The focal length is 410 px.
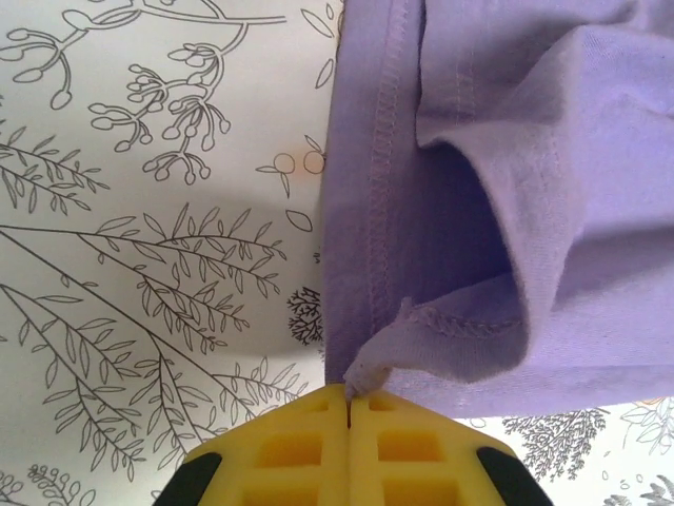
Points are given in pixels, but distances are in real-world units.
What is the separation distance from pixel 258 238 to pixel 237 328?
1.01 inches

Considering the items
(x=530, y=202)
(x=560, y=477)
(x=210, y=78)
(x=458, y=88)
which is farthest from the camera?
(x=560, y=477)

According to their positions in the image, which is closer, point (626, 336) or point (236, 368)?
point (236, 368)

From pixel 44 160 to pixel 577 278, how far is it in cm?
16.8

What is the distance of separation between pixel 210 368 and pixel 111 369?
0.024m

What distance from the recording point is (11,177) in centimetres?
9.3

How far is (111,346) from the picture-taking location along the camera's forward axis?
10.3 centimetres

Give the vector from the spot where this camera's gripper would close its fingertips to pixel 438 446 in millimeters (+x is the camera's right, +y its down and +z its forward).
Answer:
(14, -3, -26)

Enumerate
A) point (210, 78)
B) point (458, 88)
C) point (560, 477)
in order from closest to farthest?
point (210, 78)
point (458, 88)
point (560, 477)

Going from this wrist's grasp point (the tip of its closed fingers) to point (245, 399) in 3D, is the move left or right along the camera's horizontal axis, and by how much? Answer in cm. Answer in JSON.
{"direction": "left", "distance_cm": 2.9}

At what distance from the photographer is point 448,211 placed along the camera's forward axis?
0.131 meters

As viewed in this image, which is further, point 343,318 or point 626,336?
point 626,336

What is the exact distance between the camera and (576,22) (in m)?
0.152

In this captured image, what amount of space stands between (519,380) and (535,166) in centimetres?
8.4

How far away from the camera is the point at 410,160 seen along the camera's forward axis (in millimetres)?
127

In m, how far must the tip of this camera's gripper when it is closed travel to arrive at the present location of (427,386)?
0.043

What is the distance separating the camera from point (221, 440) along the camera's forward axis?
0.068m

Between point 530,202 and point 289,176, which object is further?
point 289,176

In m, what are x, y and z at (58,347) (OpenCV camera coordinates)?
(-0.068, 0.023, 0.098)

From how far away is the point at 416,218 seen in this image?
12.8 cm

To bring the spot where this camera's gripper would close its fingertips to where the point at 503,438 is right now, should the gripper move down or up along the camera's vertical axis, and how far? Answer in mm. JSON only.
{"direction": "down", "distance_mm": 36}

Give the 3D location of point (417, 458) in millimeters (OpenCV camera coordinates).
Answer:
(14, 37, 73)

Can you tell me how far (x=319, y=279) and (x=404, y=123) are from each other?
5.5cm

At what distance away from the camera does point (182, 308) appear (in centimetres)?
10.9

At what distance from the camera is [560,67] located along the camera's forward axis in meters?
0.124

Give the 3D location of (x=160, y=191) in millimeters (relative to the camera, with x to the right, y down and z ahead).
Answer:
(-46, -16, 105)

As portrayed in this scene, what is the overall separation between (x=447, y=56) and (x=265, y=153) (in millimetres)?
68
